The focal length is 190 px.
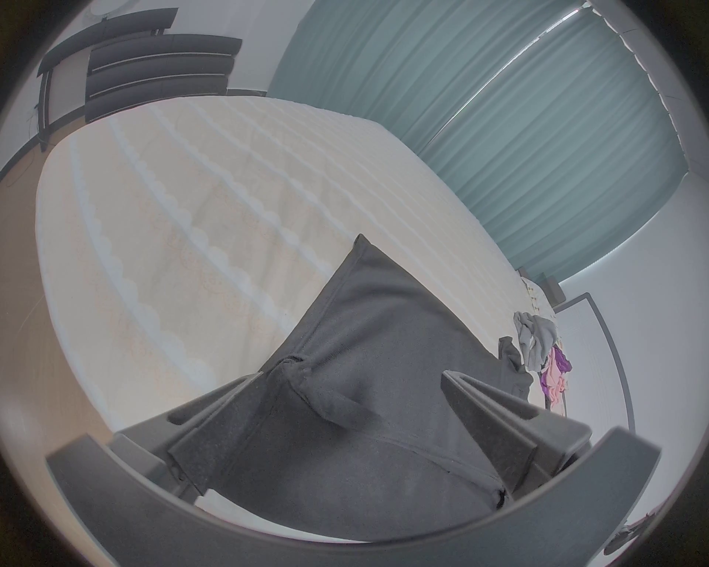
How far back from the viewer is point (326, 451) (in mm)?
117

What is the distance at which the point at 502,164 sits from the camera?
40.80 inches

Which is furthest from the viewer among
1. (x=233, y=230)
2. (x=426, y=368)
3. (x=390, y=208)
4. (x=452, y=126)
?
(x=452, y=126)

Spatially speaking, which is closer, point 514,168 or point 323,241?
point 323,241

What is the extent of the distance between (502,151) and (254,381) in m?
1.745

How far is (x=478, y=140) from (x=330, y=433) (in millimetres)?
1710

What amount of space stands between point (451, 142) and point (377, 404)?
64.85 inches

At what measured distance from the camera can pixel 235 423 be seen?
0.207 ft

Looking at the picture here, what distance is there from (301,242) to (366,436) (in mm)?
202

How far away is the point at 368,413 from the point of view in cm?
15.0

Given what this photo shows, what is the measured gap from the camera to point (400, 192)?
453 millimetres

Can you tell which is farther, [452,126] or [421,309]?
[452,126]

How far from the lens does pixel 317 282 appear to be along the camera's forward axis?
0.194 metres

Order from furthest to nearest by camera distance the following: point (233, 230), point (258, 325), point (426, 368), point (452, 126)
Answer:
point (452, 126) > point (426, 368) > point (233, 230) > point (258, 325)

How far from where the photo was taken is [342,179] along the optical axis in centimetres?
32.6

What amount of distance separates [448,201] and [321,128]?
62.3 cm

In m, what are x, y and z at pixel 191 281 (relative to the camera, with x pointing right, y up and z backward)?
(-0.131, 0.002, -0.126)

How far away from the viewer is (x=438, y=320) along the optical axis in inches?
10.48

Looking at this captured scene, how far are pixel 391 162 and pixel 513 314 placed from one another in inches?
27.28

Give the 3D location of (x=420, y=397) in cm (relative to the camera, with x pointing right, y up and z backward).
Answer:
(7.4, -12.7, -18.7)

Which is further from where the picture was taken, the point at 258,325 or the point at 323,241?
the point at 323,241

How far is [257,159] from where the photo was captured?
232 millimetres

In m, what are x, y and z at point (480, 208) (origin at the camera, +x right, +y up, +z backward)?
(1.016, 0.603, -1.308)
